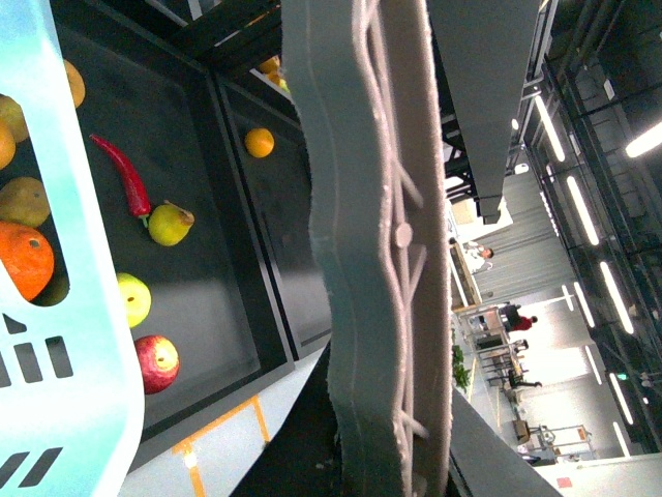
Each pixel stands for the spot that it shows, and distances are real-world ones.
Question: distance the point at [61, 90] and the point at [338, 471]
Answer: 210 mm

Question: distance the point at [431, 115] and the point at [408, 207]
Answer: 16 mm

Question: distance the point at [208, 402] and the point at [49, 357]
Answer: 516 mm

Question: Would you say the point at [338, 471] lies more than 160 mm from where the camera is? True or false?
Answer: False

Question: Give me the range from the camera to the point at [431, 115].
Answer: 69 mm

